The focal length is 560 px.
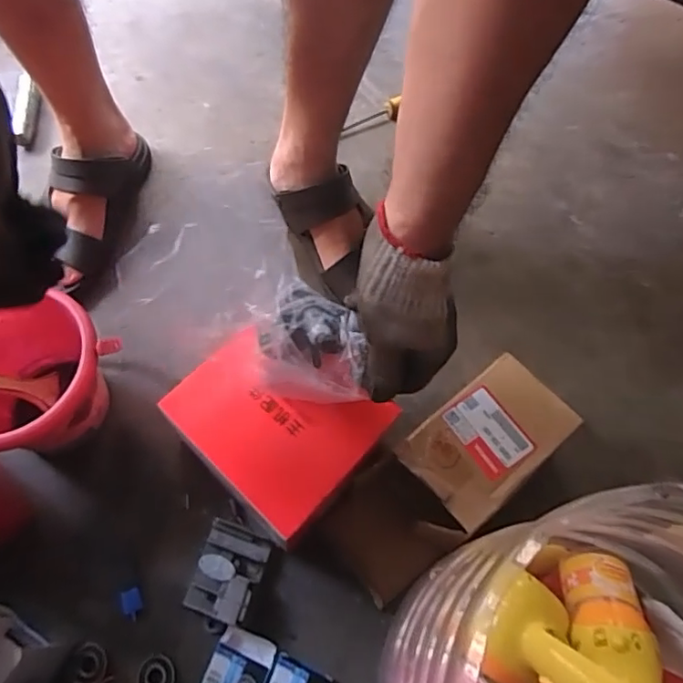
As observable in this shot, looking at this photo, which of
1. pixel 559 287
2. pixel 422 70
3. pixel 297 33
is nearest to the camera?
pixel 422 70

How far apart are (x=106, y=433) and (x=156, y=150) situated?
39.9cm

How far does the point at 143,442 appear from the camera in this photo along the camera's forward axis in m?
0.574

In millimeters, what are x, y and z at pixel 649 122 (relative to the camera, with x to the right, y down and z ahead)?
(495, -358, 931)

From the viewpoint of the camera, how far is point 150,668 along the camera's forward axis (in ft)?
1.593

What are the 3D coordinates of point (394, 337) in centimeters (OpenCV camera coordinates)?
(3.3, -0.4, 37.1)

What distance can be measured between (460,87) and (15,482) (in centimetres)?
52.3

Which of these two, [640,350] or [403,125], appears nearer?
[403,125]

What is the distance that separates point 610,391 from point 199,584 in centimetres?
46.5

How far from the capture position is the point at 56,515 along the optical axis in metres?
0.534

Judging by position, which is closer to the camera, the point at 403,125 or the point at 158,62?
the point at 403,125

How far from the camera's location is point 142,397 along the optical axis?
598mm

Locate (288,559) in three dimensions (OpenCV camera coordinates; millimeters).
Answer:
(-51, 200, 536)

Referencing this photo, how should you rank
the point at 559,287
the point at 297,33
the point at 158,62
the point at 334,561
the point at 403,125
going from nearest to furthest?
the point at 403,125, the point at 297,33, the point at 334,561, the point at 559,287, the point at 158,62

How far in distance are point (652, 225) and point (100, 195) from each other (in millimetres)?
689

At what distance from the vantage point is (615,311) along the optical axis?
0.687m

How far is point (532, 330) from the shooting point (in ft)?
2.189

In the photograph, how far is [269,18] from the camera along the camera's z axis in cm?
88.1

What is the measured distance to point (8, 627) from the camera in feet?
1.357

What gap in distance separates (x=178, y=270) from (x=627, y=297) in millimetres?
539

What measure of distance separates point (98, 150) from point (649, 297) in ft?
2.214

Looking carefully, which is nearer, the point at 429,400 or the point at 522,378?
the point at 522,378

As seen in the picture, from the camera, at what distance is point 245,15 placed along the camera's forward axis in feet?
2.896
